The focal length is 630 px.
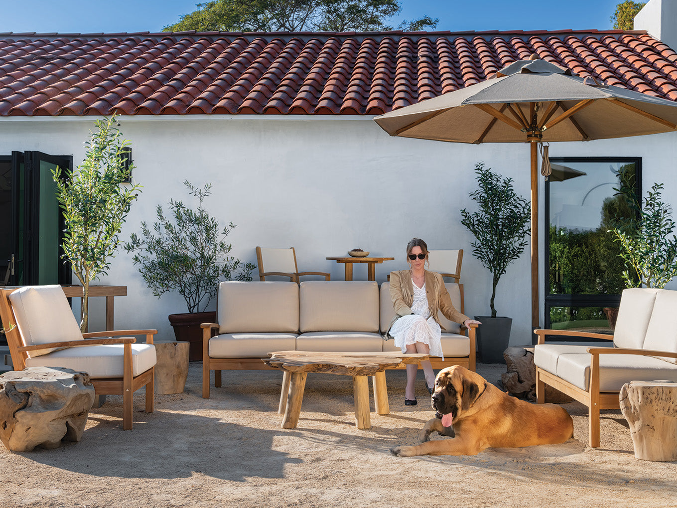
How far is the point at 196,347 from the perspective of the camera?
22.0ft

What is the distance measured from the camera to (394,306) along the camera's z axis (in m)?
5.00

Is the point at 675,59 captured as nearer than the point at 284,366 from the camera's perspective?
No

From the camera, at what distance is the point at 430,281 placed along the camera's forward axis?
5032 mm

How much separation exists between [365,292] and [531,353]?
160 cm

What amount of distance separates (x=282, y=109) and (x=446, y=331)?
3355 millimetres

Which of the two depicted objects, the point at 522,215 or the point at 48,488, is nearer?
the point at 48,488

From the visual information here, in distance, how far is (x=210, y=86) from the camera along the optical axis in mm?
7900

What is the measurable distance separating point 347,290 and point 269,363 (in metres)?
1.81

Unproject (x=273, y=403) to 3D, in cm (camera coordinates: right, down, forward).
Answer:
(-51, 116, 488)

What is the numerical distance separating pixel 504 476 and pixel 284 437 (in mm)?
1393

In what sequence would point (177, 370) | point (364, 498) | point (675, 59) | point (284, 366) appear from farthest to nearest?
point (675, 59) > point (177, 370) > point (284, 366) > point (364, 498)

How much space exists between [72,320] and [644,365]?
382cm

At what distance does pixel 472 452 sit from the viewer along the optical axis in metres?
3.46

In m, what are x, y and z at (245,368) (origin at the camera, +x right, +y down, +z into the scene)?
(-0.74, 0.91, 5.04)

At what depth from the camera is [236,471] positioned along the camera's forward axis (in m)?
3.21

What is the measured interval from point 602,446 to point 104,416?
10.8 feet

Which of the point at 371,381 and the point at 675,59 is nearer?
the point at 371,381

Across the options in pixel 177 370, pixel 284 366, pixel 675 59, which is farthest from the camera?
pixel 675 59

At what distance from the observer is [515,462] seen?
3.34 metres

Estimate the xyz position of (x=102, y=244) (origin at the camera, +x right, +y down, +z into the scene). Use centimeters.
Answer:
(-198, -8, 531)

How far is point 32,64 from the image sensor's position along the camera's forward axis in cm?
915

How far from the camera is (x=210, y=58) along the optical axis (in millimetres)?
9299
